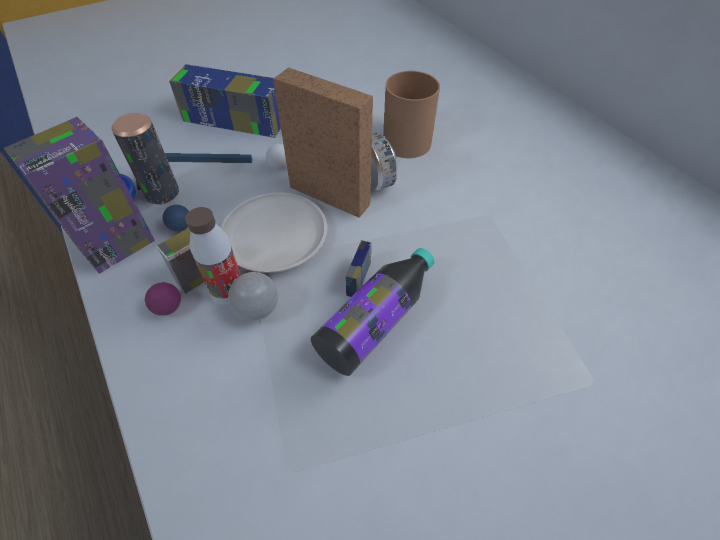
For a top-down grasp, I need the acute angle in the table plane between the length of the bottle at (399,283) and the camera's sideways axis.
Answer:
51 degrees
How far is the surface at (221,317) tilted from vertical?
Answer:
90 degrees
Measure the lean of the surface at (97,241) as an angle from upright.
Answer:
0 degrees
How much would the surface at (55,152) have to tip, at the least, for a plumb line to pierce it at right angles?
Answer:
0 degrees
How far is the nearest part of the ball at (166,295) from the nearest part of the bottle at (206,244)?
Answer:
3 centimetres
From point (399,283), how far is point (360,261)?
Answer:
7 centimetres
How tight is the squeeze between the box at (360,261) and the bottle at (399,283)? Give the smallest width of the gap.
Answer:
1 centimetre
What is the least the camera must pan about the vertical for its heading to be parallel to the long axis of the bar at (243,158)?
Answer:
89 degrees
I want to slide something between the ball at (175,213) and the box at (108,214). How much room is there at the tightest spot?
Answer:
2 centimetres
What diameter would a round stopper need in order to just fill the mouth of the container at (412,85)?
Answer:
8 centimetres
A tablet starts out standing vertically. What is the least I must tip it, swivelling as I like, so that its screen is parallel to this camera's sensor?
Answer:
52 degrees
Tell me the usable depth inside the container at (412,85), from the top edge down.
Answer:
11 centimetres
